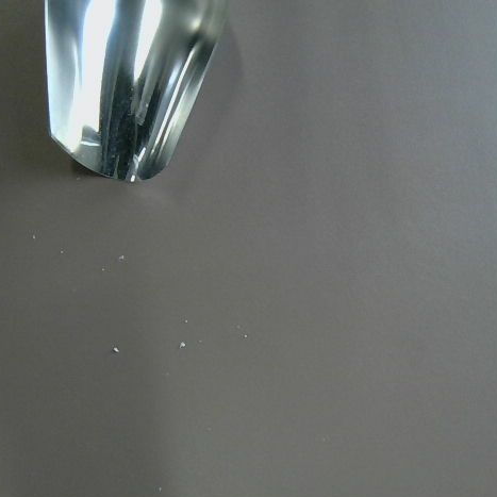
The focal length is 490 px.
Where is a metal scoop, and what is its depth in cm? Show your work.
Position in the image: (132, 84)
Edges: (47, 90), (199, 90)
Size in pixels = 199 - 47 = 152 px
Actual size ≈ 8.3 cm
Depth = focal length · actual size / size in pixels = 490 · 8.3 / 152 = 26.8 cm
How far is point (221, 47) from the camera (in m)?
0.299
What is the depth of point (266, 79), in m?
0.300
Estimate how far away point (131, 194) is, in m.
0.297
